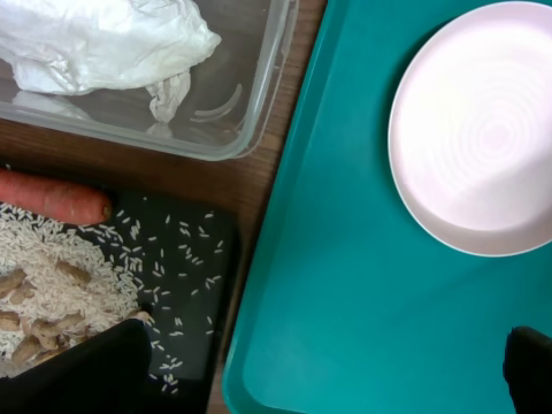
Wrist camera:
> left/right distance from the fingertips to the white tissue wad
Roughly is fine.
left: 0.15 metres
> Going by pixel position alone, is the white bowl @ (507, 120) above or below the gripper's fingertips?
above
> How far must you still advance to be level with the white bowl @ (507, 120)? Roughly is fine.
0.22 metres
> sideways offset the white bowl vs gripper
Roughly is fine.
right: 0.14 metres
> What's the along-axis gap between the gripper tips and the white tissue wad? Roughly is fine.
0.17 metres
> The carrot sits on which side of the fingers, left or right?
left
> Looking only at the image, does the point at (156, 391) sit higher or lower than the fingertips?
lower
